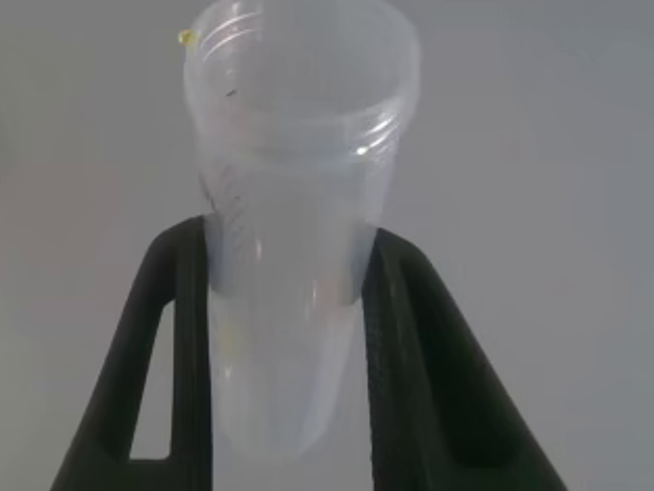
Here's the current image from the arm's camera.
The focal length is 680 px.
Question: How do pixel (594,452) and pixel (571,44) compare, which is closer to the camera? Reply in plain English.
Answer: I'd say pixel (571,44).

Question: If I drew a straight line from pixel (47,326) to pixel (640,228), how long would it be in mm? Reply in plain English.
Answer: Just about 277 mm.

Question: From where the camera sits, does pixel (7,216) lie nearer than pixel (640,228)?
Answer: yes

Question: Estimate the distance between the camera and pixel (47,326). Answer in mm. Reply in plain English.
Answer: The depth is 298 mm.

